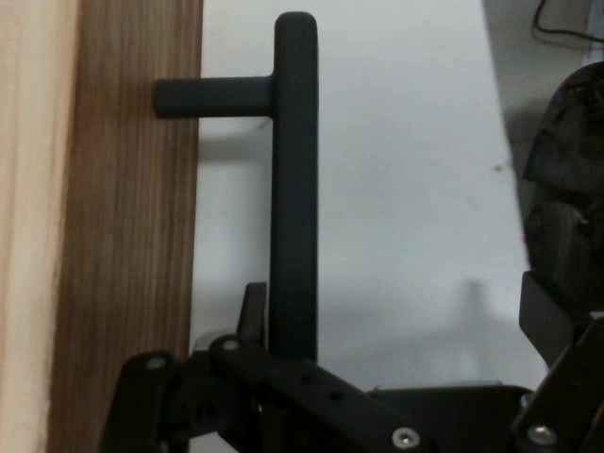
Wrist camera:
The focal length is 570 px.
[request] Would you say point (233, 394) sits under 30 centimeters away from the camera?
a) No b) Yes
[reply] b
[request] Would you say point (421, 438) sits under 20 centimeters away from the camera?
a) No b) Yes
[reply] b
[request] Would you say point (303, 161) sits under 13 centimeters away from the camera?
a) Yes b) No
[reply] b
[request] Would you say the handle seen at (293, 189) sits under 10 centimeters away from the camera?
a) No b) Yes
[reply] a
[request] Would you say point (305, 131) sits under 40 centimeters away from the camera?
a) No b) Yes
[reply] b
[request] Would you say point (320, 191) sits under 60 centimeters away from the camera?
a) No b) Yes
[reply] b
